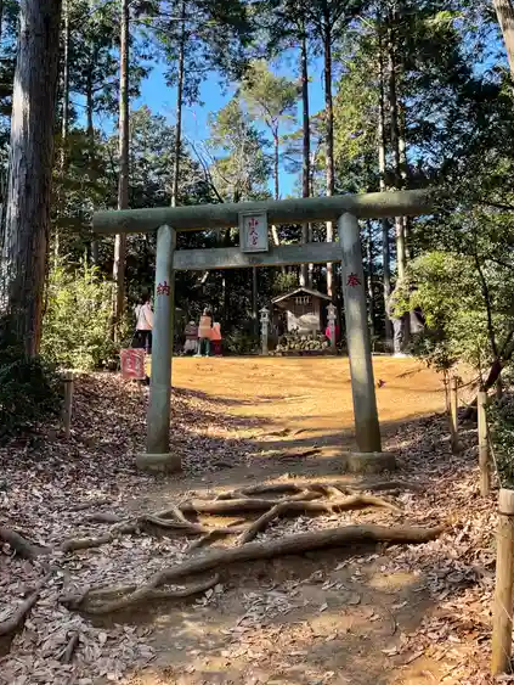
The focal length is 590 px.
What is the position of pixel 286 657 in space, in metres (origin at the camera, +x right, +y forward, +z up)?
(0.16, 3.18, -1.70)

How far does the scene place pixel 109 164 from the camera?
90.0ft

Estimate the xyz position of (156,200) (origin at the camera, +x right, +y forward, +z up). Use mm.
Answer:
(-5424, 31381, 7635)

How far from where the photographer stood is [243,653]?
327cm

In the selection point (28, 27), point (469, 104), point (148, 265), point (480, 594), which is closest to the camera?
point (480, 594)

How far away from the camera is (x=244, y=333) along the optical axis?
2832 centimetres

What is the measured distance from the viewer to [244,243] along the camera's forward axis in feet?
23.8

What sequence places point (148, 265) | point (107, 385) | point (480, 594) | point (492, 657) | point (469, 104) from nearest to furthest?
point (492, 657) → point (480, 594) → point (469, 104) → point (107, 385) → point (148, 265)

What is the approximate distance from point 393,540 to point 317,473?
7.42ft

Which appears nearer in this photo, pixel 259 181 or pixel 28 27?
pixel 28 27

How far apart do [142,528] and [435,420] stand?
5367mm

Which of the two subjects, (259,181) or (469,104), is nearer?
(469,104)

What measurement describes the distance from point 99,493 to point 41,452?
0.99 m

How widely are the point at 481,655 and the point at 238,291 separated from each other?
31.9 meters

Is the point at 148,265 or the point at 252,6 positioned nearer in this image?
the point at 252,6

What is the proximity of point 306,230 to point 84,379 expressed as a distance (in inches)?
540

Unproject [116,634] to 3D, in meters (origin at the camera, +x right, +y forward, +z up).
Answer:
(-0.84, 3.48, -1.74)

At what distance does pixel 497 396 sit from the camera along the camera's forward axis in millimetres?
5618

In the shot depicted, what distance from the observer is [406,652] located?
3.09 metres

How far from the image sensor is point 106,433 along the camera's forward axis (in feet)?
25.9

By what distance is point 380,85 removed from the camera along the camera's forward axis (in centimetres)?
2254

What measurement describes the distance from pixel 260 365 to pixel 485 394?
1169cm

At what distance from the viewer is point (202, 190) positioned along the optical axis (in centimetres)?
3330
